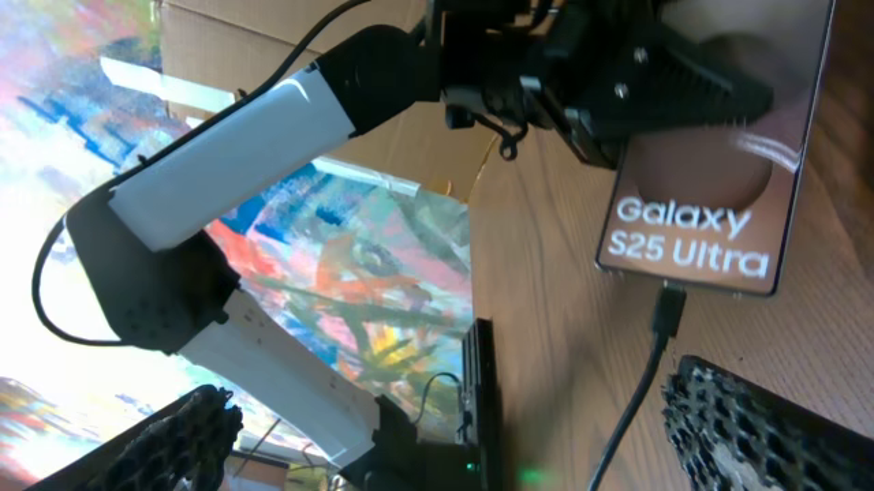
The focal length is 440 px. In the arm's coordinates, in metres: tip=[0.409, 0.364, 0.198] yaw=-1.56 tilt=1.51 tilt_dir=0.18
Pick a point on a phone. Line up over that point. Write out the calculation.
Phone: pixel (702, 202)
Where the gripper would land: right of the image
Error right in the image: about 0.031 m, ignoring height (the point only appears left of the landing spot because of the viewpoint)
Error up in the image: about 0.115 m
Image right, in the arm's axes = (cos(yaw), sin(yaw)) = (cos(-1.56), sin(-1.56)) = (0.011, -1.000)
Image up, in the arm's axes = (-sin(yaw), cos(yaw)) = (1.000, 0.011)
Move = error right * image right + error up * image up = 0.031 * (0.011, -1.000) + 0.115 * (1.000, 0.011) = (0.115, -0.030) m
New position = tip + move = (0.409, 0.364) + (0.115, -0.030) = (0.524, 0.334) m
Length of the move = sqrt(0.115^2 + (-0.030)^2) = 0.119 m
Lined up before the move (within 0.02 m)? 0.119 >= 0.02, so no
